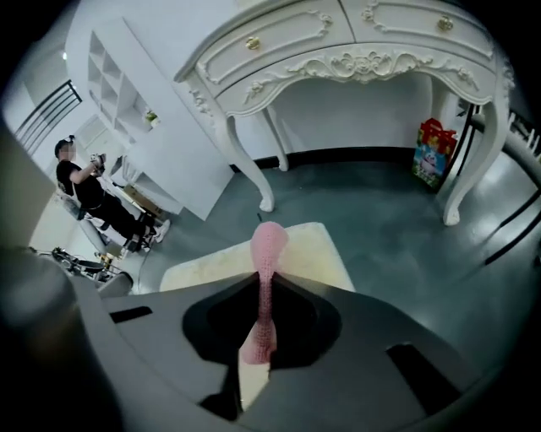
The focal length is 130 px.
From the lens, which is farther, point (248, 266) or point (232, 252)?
point (232, 252)

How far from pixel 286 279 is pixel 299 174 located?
86.1 centimetres

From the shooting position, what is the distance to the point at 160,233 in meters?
1.183

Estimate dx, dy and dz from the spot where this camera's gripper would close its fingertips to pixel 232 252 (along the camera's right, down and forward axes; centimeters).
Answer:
(-4.4, 0.7, 7.0)

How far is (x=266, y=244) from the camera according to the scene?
10.6 centimetres

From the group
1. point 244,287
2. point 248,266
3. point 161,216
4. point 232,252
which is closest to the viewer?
point 244,287

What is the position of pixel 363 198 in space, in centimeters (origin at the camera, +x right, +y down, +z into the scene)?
(49.6, -6.4, 57.1)

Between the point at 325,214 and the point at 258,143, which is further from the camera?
the point at 258,143

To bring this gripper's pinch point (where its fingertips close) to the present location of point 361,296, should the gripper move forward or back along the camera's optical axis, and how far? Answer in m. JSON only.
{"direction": "back", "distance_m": 0.050}

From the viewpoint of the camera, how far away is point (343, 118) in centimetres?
55.4

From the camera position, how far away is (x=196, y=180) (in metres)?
0.930

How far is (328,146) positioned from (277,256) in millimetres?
867

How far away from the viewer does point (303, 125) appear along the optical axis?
0.675 metres

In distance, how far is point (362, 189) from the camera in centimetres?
60.3

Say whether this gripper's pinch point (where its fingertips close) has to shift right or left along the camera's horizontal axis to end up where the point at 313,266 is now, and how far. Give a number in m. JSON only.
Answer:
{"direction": "right", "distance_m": 0.054}

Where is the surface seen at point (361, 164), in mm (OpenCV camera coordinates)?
(602, -304, 692)

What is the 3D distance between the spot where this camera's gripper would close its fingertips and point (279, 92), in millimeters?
376

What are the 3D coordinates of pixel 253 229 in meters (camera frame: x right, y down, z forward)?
(-0.090, 0.114, 0.760)

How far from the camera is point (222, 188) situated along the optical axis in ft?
3.818

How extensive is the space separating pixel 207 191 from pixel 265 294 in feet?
3.576

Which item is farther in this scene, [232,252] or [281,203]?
[281,203]

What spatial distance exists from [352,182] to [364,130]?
1.052 feet

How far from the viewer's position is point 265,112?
0.617 metres

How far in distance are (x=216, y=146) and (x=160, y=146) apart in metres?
0.487

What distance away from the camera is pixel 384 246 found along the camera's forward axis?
1.372 ft

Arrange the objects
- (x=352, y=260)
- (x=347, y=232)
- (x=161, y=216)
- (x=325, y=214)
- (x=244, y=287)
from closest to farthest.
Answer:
(x=244, y=287) < (x=352, y=260) < (x=347, y=232) < (x=325, y=214) < (x=161, y=216)

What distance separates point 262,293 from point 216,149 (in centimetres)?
123.5
